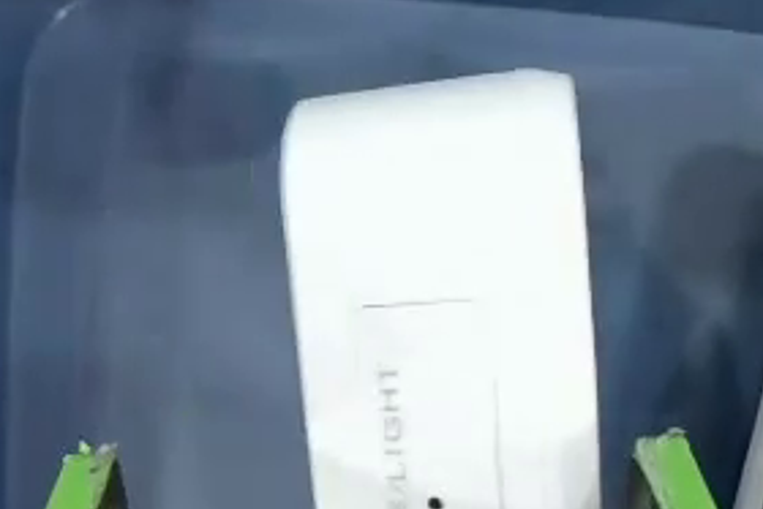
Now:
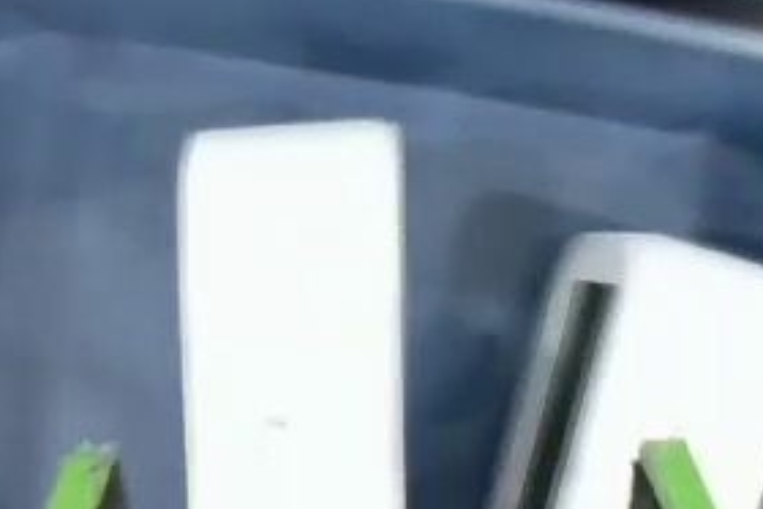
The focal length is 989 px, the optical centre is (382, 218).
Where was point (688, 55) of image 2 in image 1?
out of view
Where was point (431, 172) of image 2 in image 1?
[622, 127]
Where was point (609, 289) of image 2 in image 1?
out of view
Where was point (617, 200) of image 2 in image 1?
out of view
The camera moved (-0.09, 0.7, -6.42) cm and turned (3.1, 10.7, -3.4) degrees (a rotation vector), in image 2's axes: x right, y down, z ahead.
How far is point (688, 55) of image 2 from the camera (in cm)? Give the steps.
In image 1: out of view, so can't triangulate
Estimated depth ≈ 21.9 cm
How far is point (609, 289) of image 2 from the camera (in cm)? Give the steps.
In image 1: out of view, so can't triangulate
Estimated depth ≈ 23.3 cm
